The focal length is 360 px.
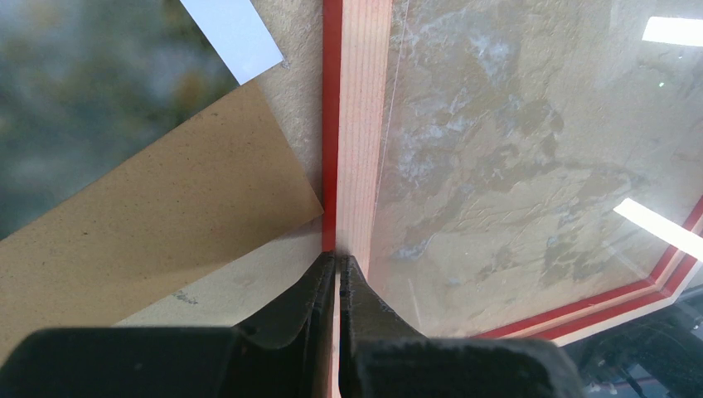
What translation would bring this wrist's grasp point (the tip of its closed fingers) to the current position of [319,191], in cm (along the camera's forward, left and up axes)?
(0.2, 0.8, 2.9)

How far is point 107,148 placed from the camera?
0.362 feet

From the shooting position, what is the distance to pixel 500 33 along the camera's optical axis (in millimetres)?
143

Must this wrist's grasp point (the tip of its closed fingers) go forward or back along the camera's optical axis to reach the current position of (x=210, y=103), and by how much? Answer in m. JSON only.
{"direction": "back", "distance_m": 0.034}

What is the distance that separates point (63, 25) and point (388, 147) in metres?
0.111

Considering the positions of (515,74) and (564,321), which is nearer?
(515,74)

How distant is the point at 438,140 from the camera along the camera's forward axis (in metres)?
0.160

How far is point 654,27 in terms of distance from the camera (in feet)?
0.563

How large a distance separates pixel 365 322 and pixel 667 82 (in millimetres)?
227

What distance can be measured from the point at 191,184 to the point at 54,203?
0.041m

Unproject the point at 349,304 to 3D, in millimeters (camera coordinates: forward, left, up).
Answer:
(91, 2, -26)

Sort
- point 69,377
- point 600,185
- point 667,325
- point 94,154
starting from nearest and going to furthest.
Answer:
point 69,377
point 94,154
point 600,185
point 667,325

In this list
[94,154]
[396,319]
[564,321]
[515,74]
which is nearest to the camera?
[396,319]

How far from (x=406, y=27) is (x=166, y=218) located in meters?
0.112

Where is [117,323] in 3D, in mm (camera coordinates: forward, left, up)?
(146, 100, -50)

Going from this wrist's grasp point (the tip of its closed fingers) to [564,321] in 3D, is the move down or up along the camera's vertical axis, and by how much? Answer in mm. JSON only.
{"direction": "down", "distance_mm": 75}

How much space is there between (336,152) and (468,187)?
8.1 centimetres

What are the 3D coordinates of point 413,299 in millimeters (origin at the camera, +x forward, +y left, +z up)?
(215, -34, -59)

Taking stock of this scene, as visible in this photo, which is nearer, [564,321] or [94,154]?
[94,154]

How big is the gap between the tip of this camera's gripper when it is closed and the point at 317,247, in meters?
0.022

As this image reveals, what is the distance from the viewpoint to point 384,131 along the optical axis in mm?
147

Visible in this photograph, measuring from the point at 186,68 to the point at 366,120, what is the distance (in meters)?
0.062

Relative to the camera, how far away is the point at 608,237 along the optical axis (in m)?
0.262

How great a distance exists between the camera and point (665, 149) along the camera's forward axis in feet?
0.752

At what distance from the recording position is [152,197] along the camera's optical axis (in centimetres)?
12.4

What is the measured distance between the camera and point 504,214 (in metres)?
0.204

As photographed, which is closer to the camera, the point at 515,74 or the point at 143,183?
the point at 143,183
